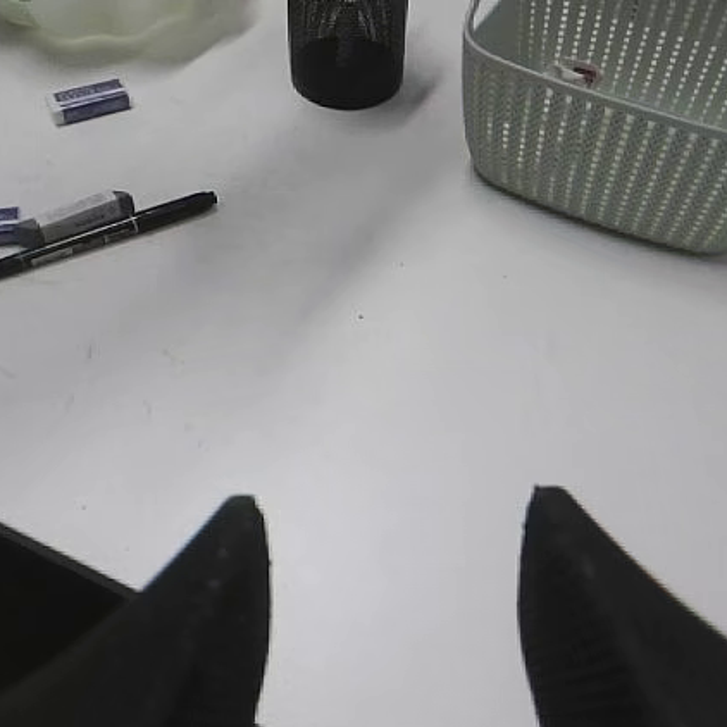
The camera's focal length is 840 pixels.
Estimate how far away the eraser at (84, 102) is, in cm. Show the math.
Actual span ≈ 4.7 cm
Edge pixels: (50, 111), (125, 93)
Span in the image = sqrt((125 - 50)^2 + (111 - 93)^2) = 77 px
Depth = focal length * actual span / span in the image = 840 * 4.7 / 77 = 51.3 cm
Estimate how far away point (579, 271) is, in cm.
47.9
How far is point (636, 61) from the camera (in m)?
0.56
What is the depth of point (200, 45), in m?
0.60
